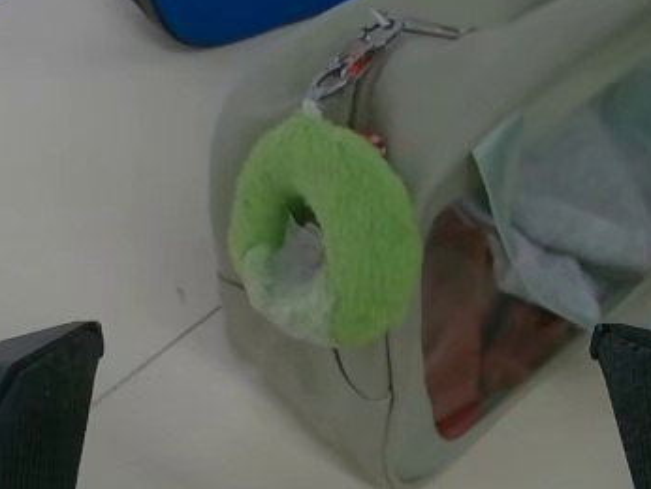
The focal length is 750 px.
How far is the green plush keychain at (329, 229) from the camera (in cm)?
19.4
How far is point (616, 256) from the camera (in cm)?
29.1
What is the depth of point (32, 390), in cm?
7.8
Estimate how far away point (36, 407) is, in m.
0.078
